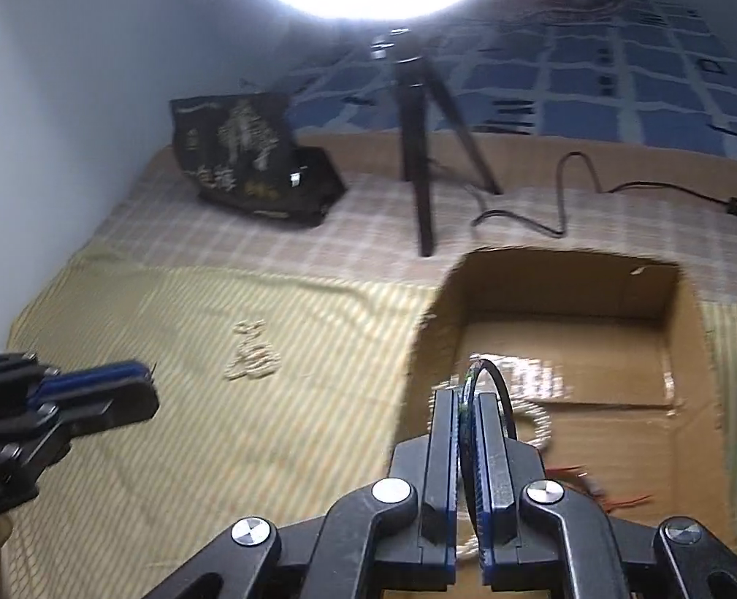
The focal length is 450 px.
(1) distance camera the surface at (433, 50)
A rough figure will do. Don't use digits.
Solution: eighty-three centimetres
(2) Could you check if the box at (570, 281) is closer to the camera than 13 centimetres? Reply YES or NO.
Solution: NO
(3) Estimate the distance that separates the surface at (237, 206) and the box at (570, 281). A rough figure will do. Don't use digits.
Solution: forty centimetres
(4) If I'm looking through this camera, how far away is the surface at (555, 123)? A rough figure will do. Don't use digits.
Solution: fifty-four centimetres
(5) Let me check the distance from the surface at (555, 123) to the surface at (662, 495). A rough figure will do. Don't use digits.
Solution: fifty centimetres
